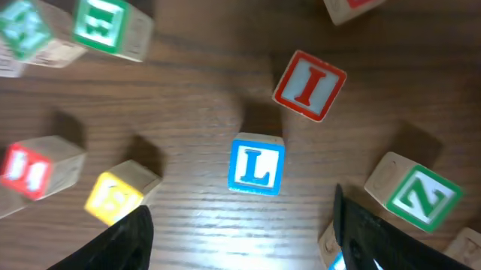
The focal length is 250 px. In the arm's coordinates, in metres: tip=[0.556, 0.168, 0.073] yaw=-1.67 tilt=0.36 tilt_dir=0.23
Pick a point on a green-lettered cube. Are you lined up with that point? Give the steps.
Green-lettered cube: pixel (114, 27)
Where the gripper would land: (247, 187)
Gap right in the image ~ -0.076 m
Gap up in the image ~ 0.090 m
Image right, in the arm's axes = (cos(yaw), sin(yaw)) = (cos(-1.67), sin(-1.67)) = (-0.099, -0.995)
Image up, in the arm's axes = (-sin(yaw), cos(yaw)) = (0.995, -0.099)
Move = gap right * image right + gap up * image up = -0.076 * (-0.099, -0.995) + 0.090 * (0.995, -0.099) = (0.097, 0.067) m
Goal = tip + move = (0.556, 0.168) + (0.097, 0.067) = (0.653, 0.235) m
Distance to move = sqrt(0.097**2 + 0.067**2) = 0.118 m
Lined up (within 0.02 m)? 0.118 >= 0.02, so no
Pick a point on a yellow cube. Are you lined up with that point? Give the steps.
Yellow cube: pixel (125, 187)
Where the gripper would land: (247, 187)
Gap right in the image ~ -0.076 m
Gap up in the image ~ -0.004 m
Image right, in the arm's axes = (cos(yaw), sin(yaw)) = (cos(-1.67), sin(-1.67)) = (-0.099, -0.995)
Image up, in the arm's axes = (-sin(yaw), cos(yaw)) = (0.995, -0.099)
Move = gap right * image right + gap up * image up = -0.076 * (-0.099, -0.995) + (-0.004) * (0.995, -0.099) = (0.004, 0.076) m
Goal = tip + move = (0.556, 0.168) + (0.004, 0.076) = (0.560, 0.244) m
Distance to move = sqrt(0.004**2 + 0.076**2) = 0.076 m
Lined up (within 0.02 m)? 0.076 >= 0.02, so no
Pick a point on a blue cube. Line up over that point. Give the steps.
Blue cube: pixel (258, 154)
Where the gripper would land: (247, 187)
Gap right in the image ~ 0.005 m
Gap up in the image ~ 0.020 m
Image right, in the arm's axes = (cos(yaw), sin(yaw)) = (cos(-1.67), sin(-1.67)) = (-0.099, -0.995)
Image up, in the arm's axes = (-sin(yaw), cos(yaw)) = (0.995, -0.099)
Move = gap right * image right + gap up * image up = 0.005 * (-0.099, -0.995) + 0.020 * (0.995, -0.099) = (0.019, -0.007) m
Goal = tip + move = (0.556, 0.168) + (0.019, -0.007) = (0.575, 0.161) m
Distance to move = sqrt(0.019**2 + (-0.007)**2) = 0.02025 m
Lined up already (within 0.02 m)? 0.02025 >= 0.02, so no
